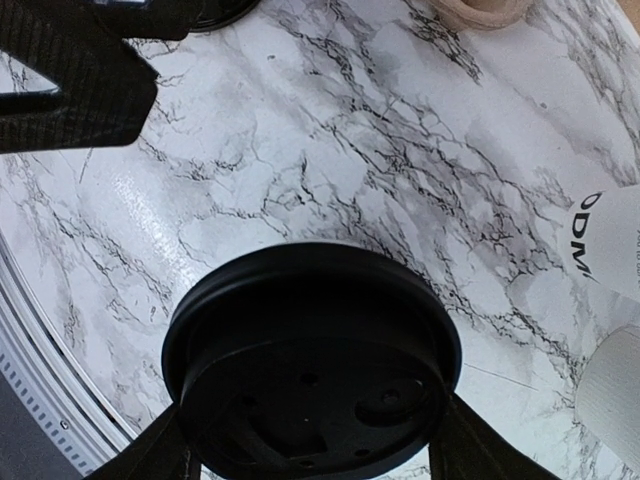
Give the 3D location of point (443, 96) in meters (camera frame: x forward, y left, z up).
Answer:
(0.207, -0.088, 0.094)

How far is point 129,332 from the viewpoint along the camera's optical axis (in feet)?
0.75

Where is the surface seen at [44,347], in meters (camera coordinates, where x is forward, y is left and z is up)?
(0.238, 0.245, -0.101)

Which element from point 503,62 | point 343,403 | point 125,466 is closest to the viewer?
point 125,466

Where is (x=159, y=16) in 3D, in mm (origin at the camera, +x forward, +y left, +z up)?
(74, 41, 60)

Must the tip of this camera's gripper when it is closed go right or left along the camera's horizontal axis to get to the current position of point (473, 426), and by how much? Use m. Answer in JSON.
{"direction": "right", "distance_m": 0.038}

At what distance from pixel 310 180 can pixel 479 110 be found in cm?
12.7

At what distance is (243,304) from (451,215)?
178mm

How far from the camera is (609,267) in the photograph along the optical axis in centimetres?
15.5

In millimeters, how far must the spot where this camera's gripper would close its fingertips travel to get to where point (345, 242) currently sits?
135

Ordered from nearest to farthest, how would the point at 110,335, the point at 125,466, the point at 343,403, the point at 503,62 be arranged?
the point at 125,466 < the point at 343,403 < the point at 503,62 < the point at 110,335

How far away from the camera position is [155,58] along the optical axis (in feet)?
0.69

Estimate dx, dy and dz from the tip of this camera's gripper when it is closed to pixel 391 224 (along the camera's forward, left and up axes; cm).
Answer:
(12.2, -4.9, 6.0)

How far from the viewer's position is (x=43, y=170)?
8.76 inches

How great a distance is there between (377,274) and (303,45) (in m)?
0.19

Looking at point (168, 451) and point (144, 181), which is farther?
point (144, 181)

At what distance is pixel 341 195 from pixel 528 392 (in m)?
0.22

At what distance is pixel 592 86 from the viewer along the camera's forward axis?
19.9 centimetres

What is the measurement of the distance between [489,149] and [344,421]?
202mm

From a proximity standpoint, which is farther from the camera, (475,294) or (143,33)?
(475,294)

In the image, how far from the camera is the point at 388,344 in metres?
0.07

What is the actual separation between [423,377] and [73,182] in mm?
269

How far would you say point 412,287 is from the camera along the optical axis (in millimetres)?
75

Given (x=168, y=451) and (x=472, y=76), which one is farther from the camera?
(x=472, y=76)

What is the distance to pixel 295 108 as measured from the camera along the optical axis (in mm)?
212

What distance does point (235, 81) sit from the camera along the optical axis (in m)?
0.21

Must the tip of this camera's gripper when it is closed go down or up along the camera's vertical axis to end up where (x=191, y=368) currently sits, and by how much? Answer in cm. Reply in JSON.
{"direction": "up", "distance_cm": 2.2}
